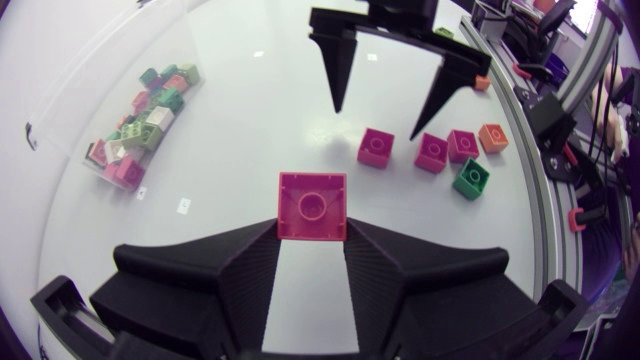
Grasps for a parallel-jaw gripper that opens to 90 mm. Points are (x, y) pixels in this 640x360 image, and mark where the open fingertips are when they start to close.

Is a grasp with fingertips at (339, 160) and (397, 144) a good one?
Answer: No

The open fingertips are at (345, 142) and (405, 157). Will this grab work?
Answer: No

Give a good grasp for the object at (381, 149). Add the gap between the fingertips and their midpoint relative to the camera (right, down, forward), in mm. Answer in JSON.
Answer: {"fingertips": [[367, 123], [381, 189]], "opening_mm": 83, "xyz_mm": [67, -10, 231]}

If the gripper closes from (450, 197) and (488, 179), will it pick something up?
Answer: Yes

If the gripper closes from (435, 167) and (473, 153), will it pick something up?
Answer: No

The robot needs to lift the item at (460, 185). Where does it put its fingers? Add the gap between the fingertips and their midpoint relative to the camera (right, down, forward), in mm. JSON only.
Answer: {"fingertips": [[451, 172], [480, 198]], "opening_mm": 46, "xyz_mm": [166, 24, 200]}

